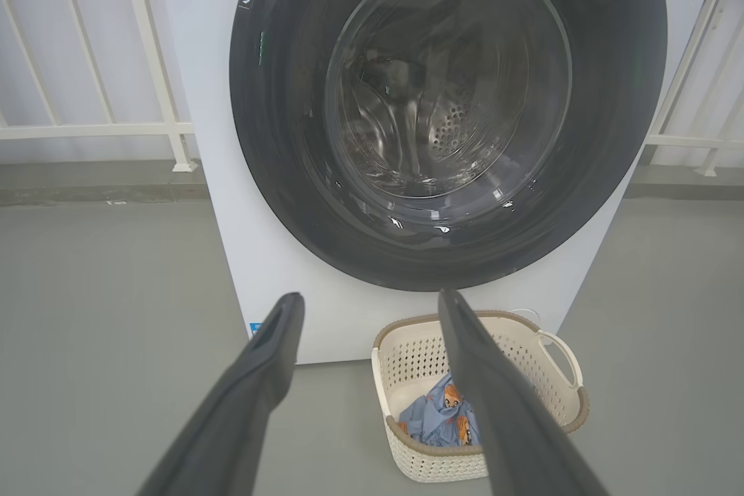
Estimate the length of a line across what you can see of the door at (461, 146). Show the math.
Physical size ~ 46.7 cm
Edges: (240, 146), (641, 146)
Size in pixels = 641 - 240 = 401 px
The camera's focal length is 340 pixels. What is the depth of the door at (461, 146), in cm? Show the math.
Depth = focal length * physical size / size in pixels = 340 * 46.7 / 401 = 39.6 cm
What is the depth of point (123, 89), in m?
0.944
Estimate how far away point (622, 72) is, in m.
0.370
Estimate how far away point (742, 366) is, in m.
0.661
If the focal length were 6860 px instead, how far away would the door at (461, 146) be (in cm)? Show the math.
Depth = focal length * physical size / size in pixels = 6860 * 46.7 / 401 = 798.9 cm
